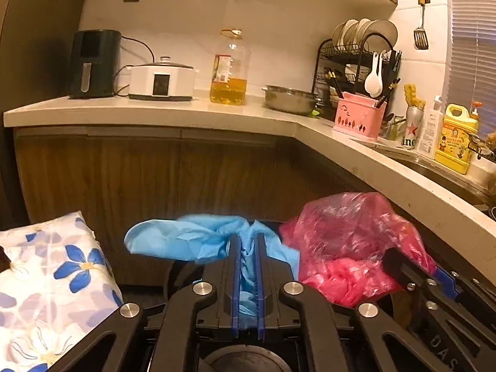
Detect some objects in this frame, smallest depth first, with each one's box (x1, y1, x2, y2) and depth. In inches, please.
pink utensil holder: [333, 92, 386, 140], 26.7 in
black air fryer: [69, 29, 121, 98], 28.8 in
cooking oil bottle: [210, 29, 248, 105], 37.2 in
metal bowl: [263, 86, 317, 115], 40.4 in
black dish rack: [312, 33, 401, 119], 44.5 in

